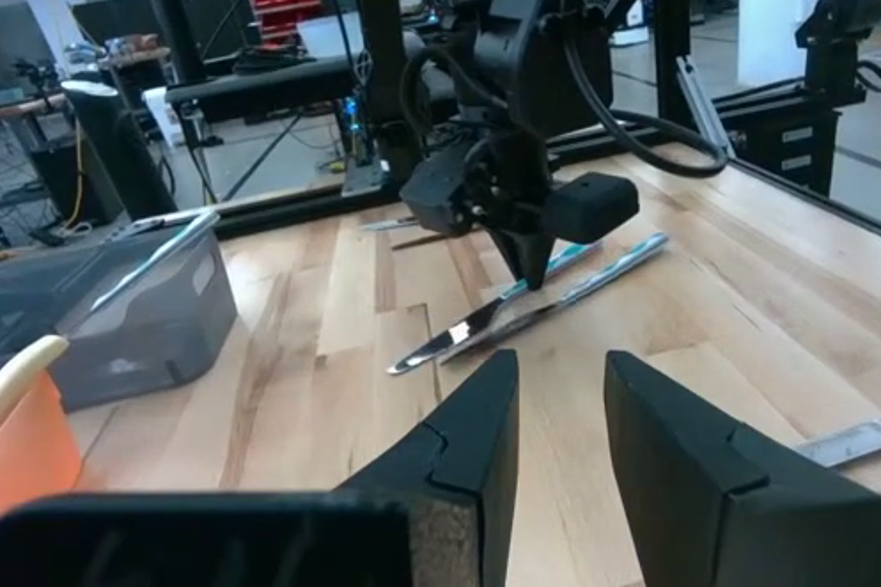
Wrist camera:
The forward offset of the orange bin located at (11,461) from the gripper's fingertips along the gripper's pointing direction is 14.1 cm.
Centering the tool tip on the grey bin located at (148,341) calls for a sideways translation of 26.8 cm to the left.
The sideways correction needed to align the end effector with the orange bin located at (11,461) is 26.4 cm to the left.
The vertical component of the orange bin located at (11,461)'s offset from the gripper axis, in the wrist image, is 13.3 cm down.
For the fingertips to be even with the grey bin located at (148,341), the arm must advance 26.5 cm.
